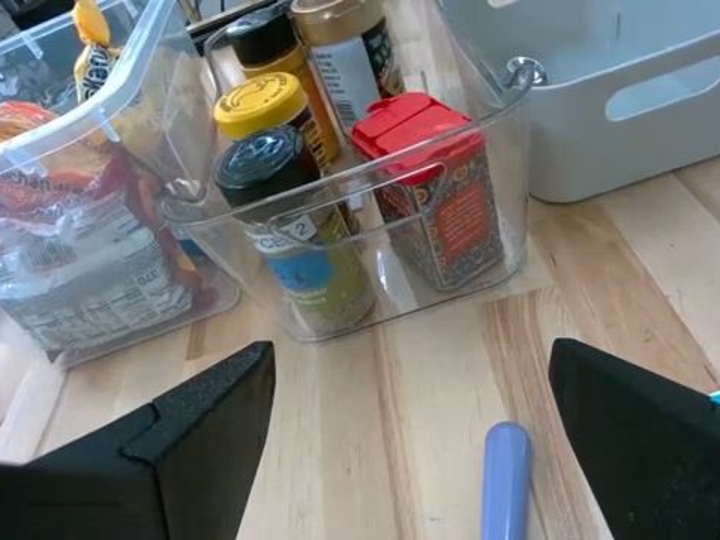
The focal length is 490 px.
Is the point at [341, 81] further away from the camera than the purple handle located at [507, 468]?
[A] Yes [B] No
A
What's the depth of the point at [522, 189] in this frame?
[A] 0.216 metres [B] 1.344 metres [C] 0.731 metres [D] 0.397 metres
A
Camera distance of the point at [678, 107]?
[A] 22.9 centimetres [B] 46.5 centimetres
A
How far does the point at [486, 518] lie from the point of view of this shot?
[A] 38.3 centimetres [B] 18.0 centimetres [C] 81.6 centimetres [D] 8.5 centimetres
B
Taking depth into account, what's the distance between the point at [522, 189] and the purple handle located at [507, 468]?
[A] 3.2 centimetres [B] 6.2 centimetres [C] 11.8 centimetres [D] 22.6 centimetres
C
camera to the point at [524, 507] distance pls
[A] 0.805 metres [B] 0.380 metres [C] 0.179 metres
C
